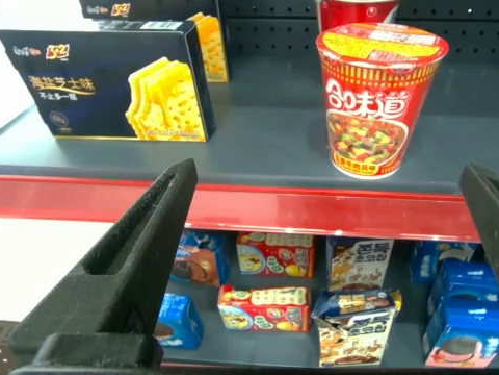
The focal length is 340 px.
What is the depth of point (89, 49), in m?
0.28
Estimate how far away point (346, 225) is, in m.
0.29
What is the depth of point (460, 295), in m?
0.53
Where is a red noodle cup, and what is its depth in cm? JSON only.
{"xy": [381, 57], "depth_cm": 22.7}
